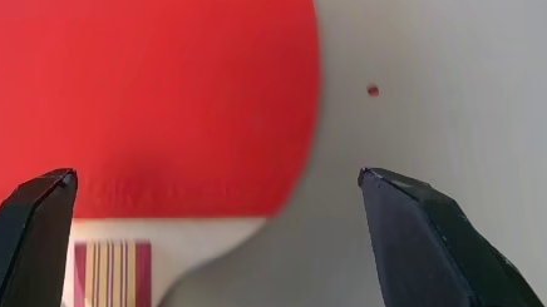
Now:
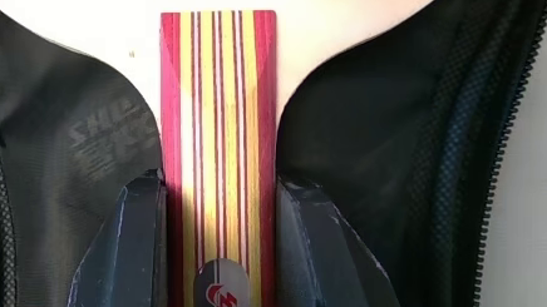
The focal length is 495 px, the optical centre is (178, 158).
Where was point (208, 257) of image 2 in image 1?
out of view
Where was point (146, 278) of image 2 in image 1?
on the gripper
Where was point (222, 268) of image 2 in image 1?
out of view
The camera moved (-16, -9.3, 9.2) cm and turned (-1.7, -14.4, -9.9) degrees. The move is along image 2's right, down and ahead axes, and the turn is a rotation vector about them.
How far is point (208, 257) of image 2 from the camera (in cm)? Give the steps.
Match in image 1: out of view, so can't triangulate
Depth ~ 10.8 cm
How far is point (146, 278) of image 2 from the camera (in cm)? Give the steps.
Match in image 1: it moves with the camera, so can't triangulate
Depth ~ 8.2 cm
